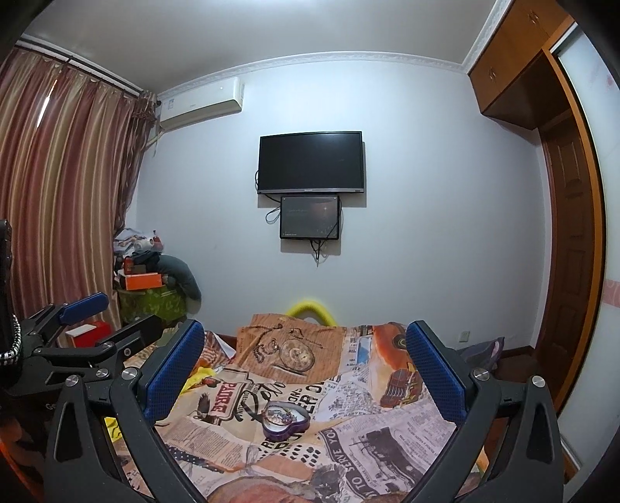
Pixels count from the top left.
Pick the nearer of the spot at pixel (x=186, y=304) and the spot at pixel (x=442, y=356).
the spot at pixel (x=442, y=356)

What depth would a depth sensor at the camera report for the spot at pixel (x=340, y=65)?
1.49 m

How much distance separates the camera from the spot at pixel (x=370, y=192)?
1.54 m

distance the spot at pixel (x=186, y=304) and the spot at pixel (x=334, y=331)
1.42 m

please estimate depth for the spot at pixel (x=334, y=331)
1.02 m

